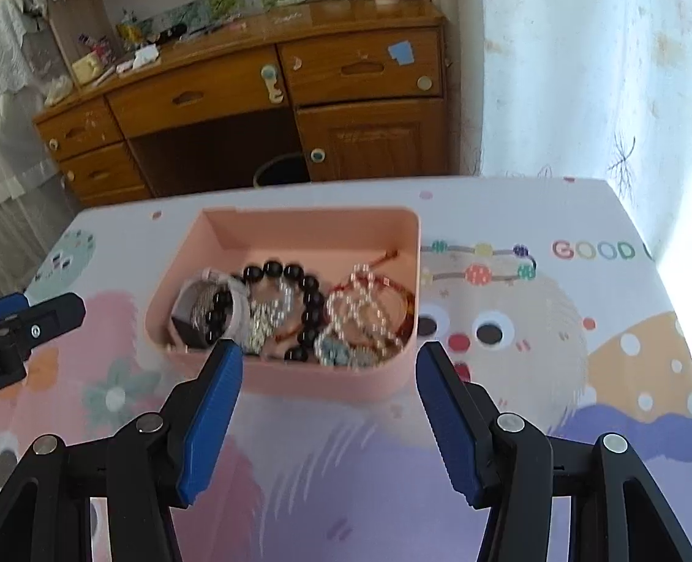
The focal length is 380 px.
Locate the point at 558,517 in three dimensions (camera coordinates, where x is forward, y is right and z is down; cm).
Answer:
(15.4, 11.9, 13.3)

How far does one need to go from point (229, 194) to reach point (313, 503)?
1.049ft

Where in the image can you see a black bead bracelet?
(310, 294)

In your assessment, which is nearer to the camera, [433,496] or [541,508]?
[541,508]

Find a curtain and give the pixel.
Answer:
(619, 21)

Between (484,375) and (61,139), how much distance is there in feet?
4.062

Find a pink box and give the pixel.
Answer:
[374, 379]

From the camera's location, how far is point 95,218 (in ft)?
1.363

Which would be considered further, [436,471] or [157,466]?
[436,471]

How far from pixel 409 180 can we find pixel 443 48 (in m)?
0.492

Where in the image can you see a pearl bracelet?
(362,309)

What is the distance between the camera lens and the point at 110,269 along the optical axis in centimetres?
34.3

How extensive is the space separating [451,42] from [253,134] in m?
0.820

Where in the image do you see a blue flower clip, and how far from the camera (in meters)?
(337, 352), 0.228 meters

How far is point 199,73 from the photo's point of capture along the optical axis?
0.713 meters

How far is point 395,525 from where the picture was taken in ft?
0.564

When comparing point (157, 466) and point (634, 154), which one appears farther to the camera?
point (634, 154)

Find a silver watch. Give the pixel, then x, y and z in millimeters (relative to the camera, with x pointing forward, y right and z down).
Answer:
[206,306], at (258, -101, 19)

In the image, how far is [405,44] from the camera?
0.645 metres

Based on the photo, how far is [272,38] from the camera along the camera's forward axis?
649 millimetres

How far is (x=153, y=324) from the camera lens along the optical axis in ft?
0.758

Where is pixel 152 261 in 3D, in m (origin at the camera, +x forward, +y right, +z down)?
(0.339, -0.192, -0.017)

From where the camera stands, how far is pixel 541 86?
1.182 ft
